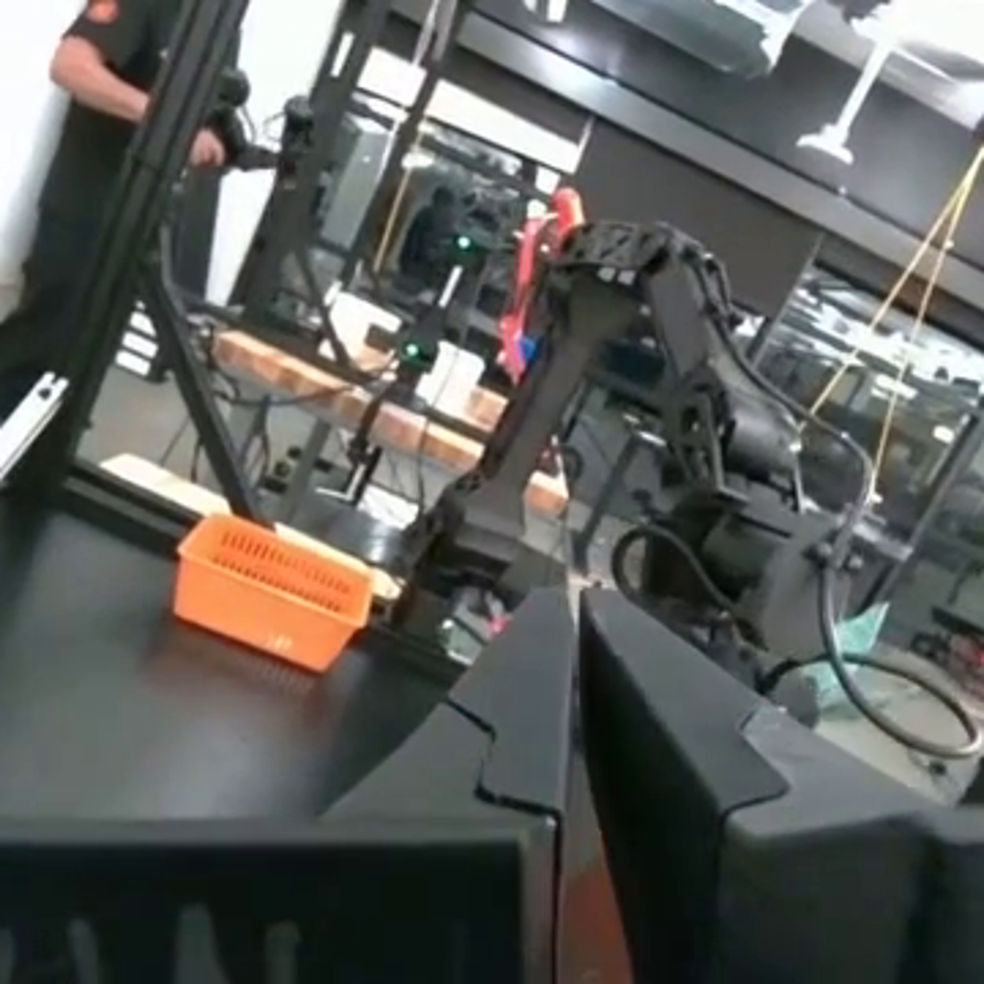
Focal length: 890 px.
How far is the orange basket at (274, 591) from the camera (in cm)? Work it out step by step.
Physical size ≈ 14.5 cm
Edges: (180, 560), (360, 625)
Size in the image = sqrt((360 - 180)^2 + (625 - 560)^2) = 191 px
Depth = focal length * physical size / size in the image = 890 * 14.5 / 191 = 67.6 cm
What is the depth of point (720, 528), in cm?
51.1
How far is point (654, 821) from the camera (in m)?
0.073
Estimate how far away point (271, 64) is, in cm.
338.7
